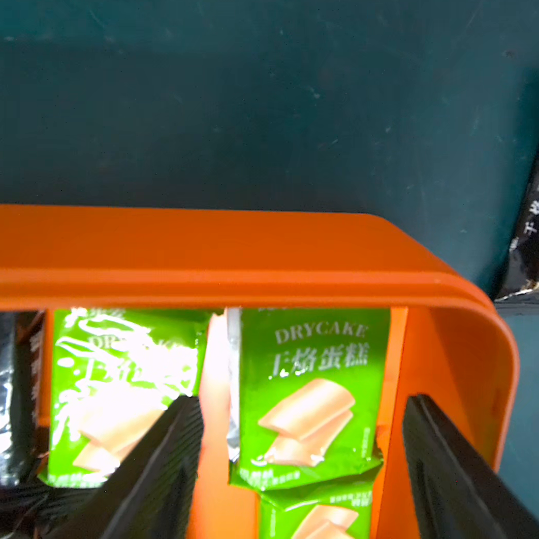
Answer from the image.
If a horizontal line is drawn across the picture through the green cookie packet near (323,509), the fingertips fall above it.
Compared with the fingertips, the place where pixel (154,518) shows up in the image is lower.
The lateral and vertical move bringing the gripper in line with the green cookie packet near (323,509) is 8 millimetres to the right and 64 millimetres down.
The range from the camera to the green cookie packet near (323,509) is 135 millimetres.
